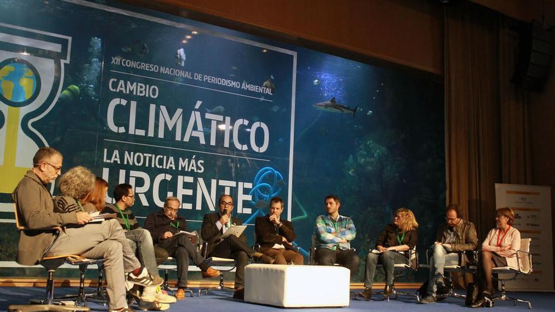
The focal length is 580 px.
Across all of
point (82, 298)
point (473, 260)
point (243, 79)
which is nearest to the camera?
point (82, 298)

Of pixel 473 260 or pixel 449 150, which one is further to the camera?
pixel 449 150

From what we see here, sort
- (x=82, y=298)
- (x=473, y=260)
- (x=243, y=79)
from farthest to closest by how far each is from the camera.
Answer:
(x=243, y=79)
(x=473, y=260)
(x=82, y=298)

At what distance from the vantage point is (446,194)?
889 centimetres

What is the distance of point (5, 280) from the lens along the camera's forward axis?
5.88m

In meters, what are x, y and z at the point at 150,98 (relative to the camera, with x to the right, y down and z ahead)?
(-1.51, -0.69, 6.93)

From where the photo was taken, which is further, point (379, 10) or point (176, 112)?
point (379, 10)

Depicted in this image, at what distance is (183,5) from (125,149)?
1802 millimetres

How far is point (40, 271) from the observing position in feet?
20.0

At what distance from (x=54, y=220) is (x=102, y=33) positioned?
3.73 metres

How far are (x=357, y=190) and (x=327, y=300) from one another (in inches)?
157

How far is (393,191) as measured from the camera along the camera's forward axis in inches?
362

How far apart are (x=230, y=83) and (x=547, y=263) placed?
540 centimetres

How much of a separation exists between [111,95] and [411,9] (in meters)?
4.80

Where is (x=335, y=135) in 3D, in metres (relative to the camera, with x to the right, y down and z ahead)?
(0.85, -0.31, 8.62)

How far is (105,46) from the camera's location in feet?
21.8

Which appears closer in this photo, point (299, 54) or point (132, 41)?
point (132, 41)

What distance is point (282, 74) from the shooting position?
8.09 m

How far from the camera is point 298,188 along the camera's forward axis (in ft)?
26.7

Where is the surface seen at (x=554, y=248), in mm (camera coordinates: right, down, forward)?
(4233, 1409, 8930)

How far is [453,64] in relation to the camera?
905cm

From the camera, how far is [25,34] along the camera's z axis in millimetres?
6156

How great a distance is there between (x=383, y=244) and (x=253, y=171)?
81.0 inches
